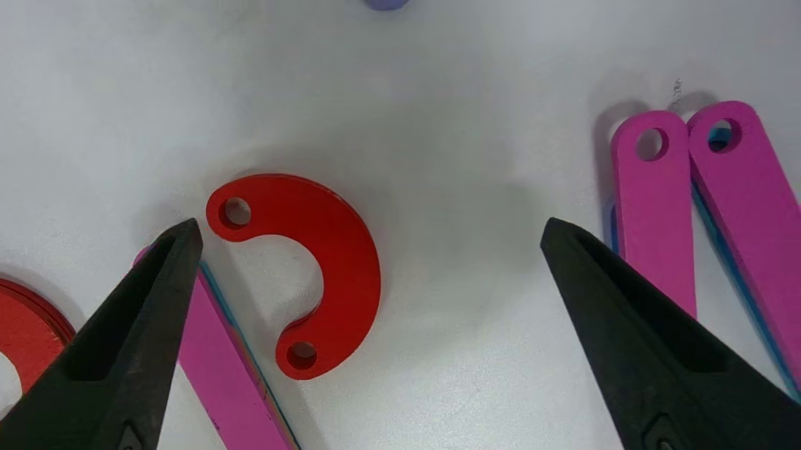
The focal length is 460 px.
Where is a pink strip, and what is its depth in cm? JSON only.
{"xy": [653, 180], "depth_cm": 13.0}
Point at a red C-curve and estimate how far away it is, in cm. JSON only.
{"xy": [298, 211], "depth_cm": 14.2}
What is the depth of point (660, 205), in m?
0.132
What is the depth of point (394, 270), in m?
0.151
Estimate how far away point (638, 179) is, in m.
0.131
